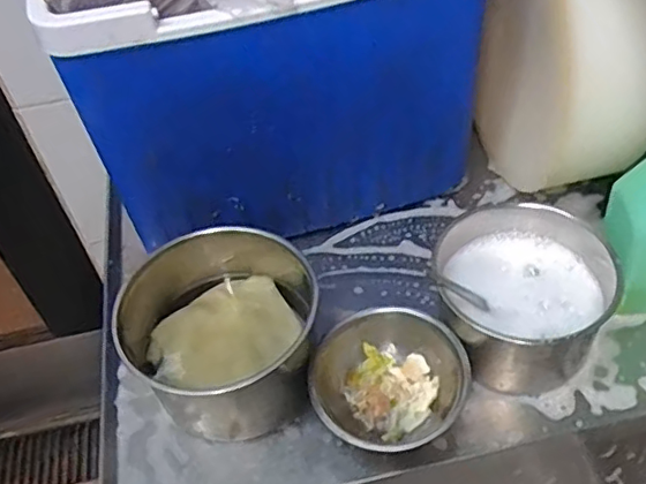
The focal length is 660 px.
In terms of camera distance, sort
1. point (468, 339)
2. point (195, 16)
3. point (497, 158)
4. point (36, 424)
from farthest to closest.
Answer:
point (36, 424) → point (497, 158) → point (468, 339) → point (195, 16)

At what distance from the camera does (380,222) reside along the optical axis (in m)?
0.857

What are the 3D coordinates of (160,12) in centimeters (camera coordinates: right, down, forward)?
(-14.2, -20.2, 58.2)

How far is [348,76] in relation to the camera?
2.229 feet

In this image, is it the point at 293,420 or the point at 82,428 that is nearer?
the point at 293,420

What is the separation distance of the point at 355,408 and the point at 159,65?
0.387m

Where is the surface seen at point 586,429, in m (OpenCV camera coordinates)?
(0.262, 0.186, 0.659)

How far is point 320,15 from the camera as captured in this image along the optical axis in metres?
0.610

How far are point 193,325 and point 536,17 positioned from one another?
49.2cm

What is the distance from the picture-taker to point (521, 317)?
0.671 meters

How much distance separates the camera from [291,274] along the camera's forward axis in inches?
30.03

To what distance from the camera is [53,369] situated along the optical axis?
1560 mm

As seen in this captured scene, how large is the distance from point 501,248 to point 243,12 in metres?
0.366

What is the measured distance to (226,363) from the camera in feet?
2.276

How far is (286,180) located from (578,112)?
0.321 metres

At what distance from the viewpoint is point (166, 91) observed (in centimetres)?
64.4

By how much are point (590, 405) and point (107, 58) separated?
1.877ft

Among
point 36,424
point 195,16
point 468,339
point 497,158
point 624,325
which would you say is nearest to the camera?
point 195,16

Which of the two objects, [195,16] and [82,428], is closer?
[195,16]

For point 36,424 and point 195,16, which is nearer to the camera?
point 195,16

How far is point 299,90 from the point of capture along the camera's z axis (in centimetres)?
67.7

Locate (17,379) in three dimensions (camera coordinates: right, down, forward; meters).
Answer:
(-0.717, 0.324, 1.555)

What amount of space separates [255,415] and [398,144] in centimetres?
34.8
